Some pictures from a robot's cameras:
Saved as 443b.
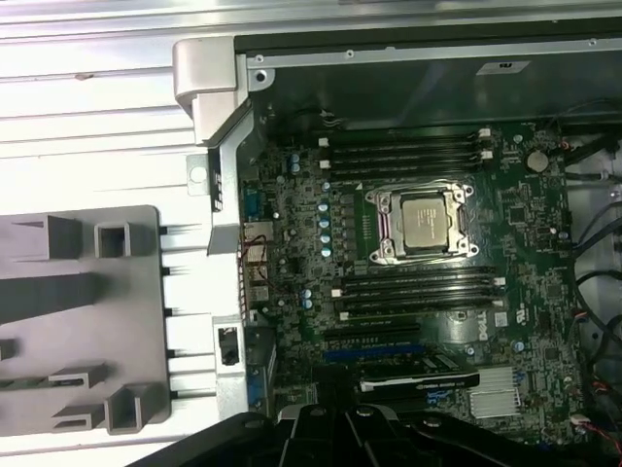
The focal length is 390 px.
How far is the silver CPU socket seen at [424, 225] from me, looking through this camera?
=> 35.2 cm.
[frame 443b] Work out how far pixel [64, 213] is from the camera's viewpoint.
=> 36.8 cm.
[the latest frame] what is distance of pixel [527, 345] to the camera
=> 35.8 cm.
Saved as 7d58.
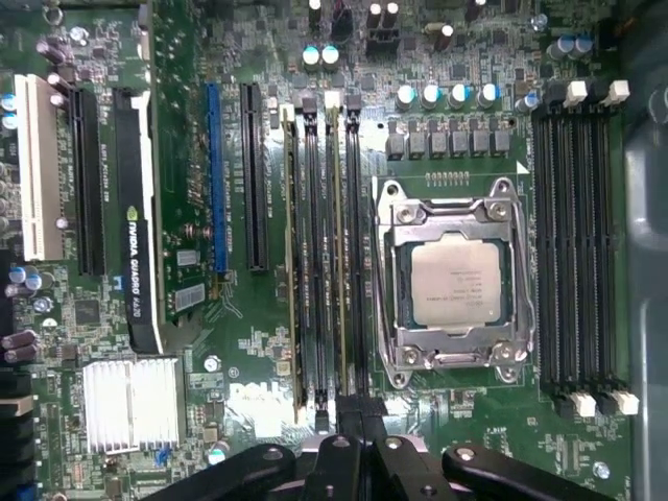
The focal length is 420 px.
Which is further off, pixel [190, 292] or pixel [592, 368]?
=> Pixel [592, 368].
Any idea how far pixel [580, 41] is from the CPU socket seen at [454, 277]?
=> 13.0 cm.
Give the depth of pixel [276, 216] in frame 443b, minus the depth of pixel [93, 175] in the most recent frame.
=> 14.6 cm.
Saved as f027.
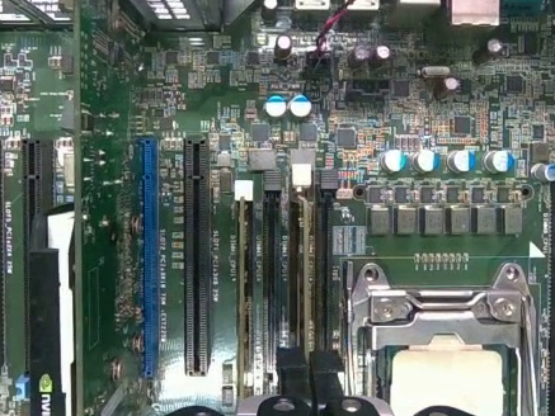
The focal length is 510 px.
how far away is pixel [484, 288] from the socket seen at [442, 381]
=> 3.9 cm.
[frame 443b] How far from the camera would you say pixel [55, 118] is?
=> 37.6 cm.
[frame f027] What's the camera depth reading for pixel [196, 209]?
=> 19.0 cm.
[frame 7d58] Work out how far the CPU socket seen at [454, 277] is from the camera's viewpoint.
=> 20.0 cm.
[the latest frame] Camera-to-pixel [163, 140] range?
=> 19.5 cm.
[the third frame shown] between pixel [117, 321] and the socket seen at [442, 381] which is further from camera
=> The socket seen at [442, 381].
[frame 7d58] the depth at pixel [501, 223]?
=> 20.0 cm.
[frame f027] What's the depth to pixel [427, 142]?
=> 19.7 cm.
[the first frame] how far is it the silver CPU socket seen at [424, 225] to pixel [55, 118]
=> 37.1 cm.
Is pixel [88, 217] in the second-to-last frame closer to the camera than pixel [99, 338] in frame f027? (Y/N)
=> N.
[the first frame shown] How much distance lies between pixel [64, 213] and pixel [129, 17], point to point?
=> 20.5 cm.
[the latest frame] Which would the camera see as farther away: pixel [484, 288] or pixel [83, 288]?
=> Pixel [484, 288].
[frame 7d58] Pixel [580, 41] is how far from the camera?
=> 19.8 cm.
